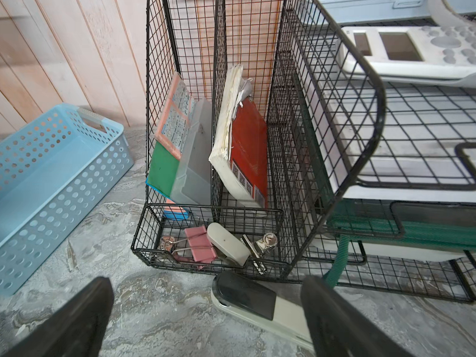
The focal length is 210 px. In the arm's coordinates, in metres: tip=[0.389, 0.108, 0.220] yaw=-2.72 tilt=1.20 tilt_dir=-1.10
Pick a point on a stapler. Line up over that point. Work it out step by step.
Stapler: pixel (248, 299)
Where the gripper would land: (232, 339)
Error right in the image ≈ 0.021 m
Error up in the image ≈ 0.026 m
Image right, in the arm's axes = (cos(yaw), sin(yaw)) = (cos(-2.72), sin(-2.72)) = (-0.912, -0.409)
Image up, in the arm's axes = (-sin(yaw), cos(yaw)) = (0.409, -0.912)
Move = error right × image right + error up × image up = 0.021 × (-0.912, -0.409) + 0.026 × (0.409, -0.912) = (-0.009, -0.032) m
New position = tip + move = (0.389, 0.108) + (-0.009, -0.032) = (0.380, 0.076) m
Distance to move = √((-0.009)² + (-0.032)²) = 0.033 m
Lined up before the move (within 0.02 m)? 0.033 ≥ 0.02, so no
